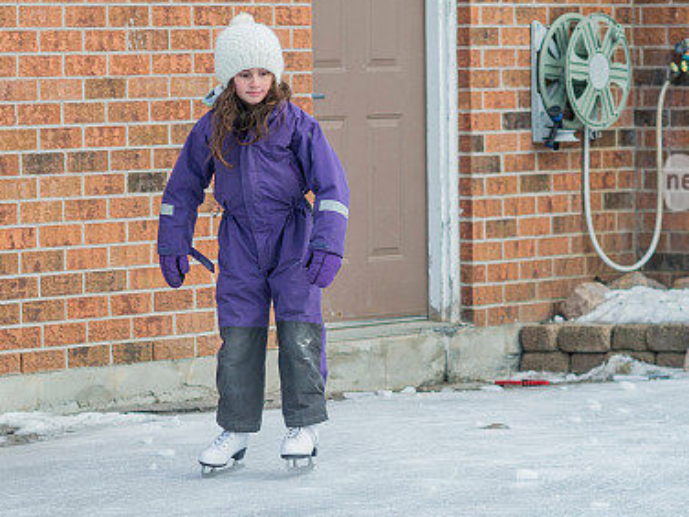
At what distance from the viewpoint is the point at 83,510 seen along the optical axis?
25.8ft

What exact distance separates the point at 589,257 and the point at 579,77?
1032 millimetres

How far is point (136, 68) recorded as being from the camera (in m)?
10.3

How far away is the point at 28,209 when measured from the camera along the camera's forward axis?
32.7ft

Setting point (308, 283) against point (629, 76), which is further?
point (629, 76)

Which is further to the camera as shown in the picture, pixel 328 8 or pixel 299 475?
pixel 328 8

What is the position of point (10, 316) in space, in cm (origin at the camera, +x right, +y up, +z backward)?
(-144, -25, -992)

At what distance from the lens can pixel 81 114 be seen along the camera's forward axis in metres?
10.1

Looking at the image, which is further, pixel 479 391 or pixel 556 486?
pixel 479 391

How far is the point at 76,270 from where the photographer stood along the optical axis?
10128mm

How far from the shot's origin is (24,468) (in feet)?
28.7

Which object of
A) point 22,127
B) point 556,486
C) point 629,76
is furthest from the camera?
point 629,76

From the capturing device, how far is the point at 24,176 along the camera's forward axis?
994cm

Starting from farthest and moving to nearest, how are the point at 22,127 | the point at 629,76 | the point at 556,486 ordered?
the point at 629,76
the point at 22,127
the point at 556,486

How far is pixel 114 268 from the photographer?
10253 millimetres

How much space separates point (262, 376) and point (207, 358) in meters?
2.00

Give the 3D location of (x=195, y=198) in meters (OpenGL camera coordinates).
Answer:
(-0.55, 0.22, -8.50)

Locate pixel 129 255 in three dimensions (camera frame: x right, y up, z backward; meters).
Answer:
(-0.96, 0.01, -10.30)

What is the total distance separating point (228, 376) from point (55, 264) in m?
1.81

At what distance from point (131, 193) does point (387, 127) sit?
5.77 feet

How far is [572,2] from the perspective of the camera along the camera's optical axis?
39.7ft

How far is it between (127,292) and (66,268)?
34cm

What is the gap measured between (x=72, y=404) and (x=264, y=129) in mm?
2301
